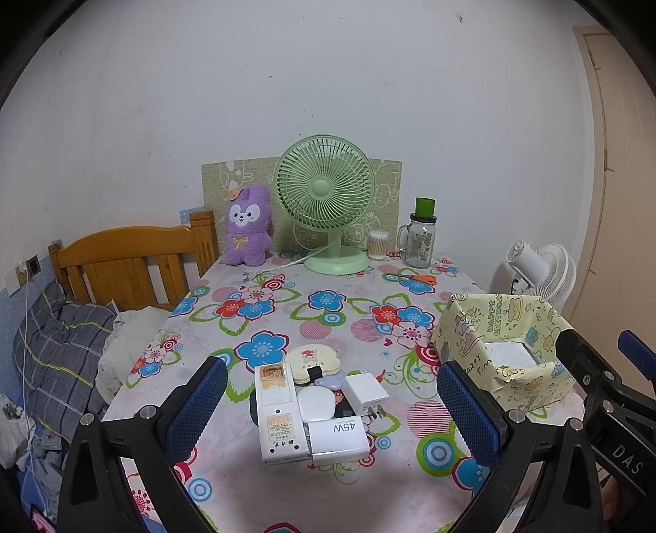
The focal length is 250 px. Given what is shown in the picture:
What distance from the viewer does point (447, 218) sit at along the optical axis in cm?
73.6

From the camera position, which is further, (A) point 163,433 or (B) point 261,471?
(B) point 261,471

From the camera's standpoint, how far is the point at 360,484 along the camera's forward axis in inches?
7.36

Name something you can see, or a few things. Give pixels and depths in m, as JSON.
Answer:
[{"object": "white plug adapter", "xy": [366, 392], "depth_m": 0.263}, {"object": "cotton-swab tub", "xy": [377, 244], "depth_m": 0.685}, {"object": "purple plush", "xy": [247, 226], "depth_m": 0.615}, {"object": "green desk fan", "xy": [325, 201], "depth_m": 0.492}, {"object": "red cartoon", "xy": [310, 361], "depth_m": 0.325}, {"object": "round white case", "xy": [314, 403], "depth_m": 0.261}]

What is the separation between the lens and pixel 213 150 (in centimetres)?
59.8

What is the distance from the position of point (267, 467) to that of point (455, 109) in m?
0.93

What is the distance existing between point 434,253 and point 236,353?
66.2 centimetres

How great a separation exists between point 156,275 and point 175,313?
0.44 metres

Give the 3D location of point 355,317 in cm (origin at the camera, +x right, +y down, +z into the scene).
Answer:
(4.4, 5.4, 44.7)

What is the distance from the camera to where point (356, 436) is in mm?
216

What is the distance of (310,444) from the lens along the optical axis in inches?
8.15

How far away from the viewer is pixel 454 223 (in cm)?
74.3

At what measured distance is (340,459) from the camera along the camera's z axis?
203 millimetres

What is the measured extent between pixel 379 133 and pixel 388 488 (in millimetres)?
766

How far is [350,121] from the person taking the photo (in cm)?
59.3

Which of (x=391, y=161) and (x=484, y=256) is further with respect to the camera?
(x=484, y=256)

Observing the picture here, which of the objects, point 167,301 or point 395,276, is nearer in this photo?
point 395,276

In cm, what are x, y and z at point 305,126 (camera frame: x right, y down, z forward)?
(-7.0, -44.2, 59.5)
